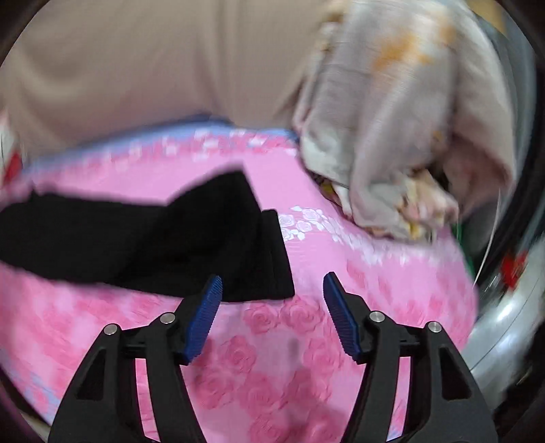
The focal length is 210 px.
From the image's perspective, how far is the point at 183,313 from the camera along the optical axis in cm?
7.7

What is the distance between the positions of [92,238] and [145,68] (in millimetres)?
402

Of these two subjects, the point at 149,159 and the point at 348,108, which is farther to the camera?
the point at 149,159

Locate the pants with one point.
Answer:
(153,238)

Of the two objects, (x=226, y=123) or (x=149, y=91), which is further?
(x=226, y=123)

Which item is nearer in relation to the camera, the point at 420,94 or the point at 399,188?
the point at 420,94

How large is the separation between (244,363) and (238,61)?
1.672ft

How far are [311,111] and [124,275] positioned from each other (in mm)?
382

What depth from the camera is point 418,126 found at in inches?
8.30

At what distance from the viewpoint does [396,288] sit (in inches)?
9.69

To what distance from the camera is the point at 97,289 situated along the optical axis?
6.06 inches

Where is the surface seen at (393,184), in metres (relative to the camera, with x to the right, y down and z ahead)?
(0.197, -0.060, 0.291)

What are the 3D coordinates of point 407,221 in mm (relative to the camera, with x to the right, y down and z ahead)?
(234, 1, 302)

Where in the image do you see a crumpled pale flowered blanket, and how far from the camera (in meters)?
[391, 119], 0.212 meters

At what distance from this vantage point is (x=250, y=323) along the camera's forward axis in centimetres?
16.2

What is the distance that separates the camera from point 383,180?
28.9 cm

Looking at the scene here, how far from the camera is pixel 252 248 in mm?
209

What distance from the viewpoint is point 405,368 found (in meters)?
0.145

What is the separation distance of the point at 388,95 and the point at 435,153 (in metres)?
0.133
